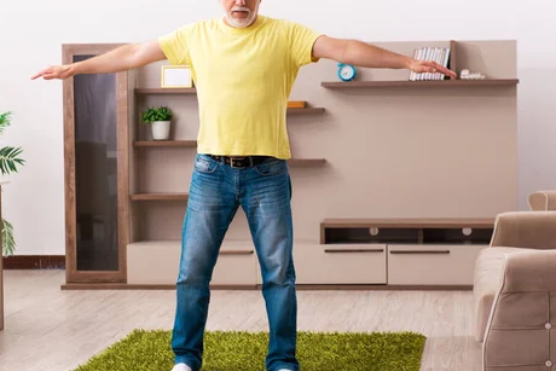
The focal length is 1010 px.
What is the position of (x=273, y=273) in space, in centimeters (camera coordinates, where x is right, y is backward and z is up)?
(-2, -377, -33)

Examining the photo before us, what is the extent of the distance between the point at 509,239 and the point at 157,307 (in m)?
2.11

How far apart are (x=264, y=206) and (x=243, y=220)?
122 inches

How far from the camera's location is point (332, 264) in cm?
635

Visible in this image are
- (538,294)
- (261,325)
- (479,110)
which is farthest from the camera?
(479,110)

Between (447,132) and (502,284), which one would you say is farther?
(447,132)

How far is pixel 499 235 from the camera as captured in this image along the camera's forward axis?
15.7ft

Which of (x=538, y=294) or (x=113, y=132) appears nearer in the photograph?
(x=538, y=294)

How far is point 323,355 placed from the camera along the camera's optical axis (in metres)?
4.31

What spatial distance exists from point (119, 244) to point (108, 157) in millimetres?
566

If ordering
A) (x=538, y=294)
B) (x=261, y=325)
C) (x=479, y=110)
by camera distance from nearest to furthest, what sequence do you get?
(x=538, y=294) < (x=261, y=325) < (x=479, y=110)

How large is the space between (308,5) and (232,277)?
198 centimetres

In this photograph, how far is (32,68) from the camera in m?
7.34

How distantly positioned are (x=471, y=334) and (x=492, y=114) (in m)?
2.00

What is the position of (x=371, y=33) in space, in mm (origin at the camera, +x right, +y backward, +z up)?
(643, -6951, 1046)

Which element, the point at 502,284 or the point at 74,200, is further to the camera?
the point at 74,200

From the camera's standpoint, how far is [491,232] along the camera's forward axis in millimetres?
6427

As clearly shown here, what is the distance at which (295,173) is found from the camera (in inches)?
262

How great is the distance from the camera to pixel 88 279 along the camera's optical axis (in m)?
6.61

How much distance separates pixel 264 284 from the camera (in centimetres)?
385

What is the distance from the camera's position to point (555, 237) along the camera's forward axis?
471cm

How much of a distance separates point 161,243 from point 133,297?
1.81 ft

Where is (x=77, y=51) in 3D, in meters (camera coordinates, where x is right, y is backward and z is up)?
(-1.27, -6.48, 0.85)
